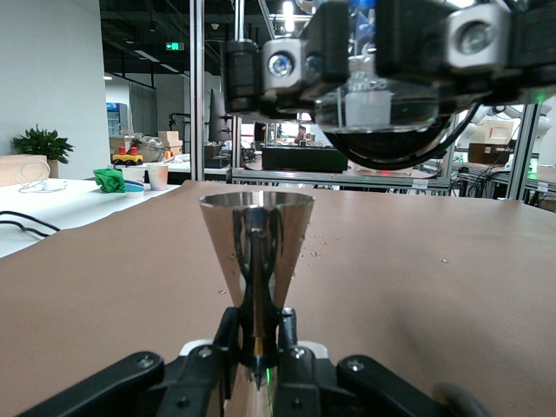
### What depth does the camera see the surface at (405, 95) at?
144 mm

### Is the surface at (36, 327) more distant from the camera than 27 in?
No

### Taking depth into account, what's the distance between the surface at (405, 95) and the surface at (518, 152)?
1304 mm

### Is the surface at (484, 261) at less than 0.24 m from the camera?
No

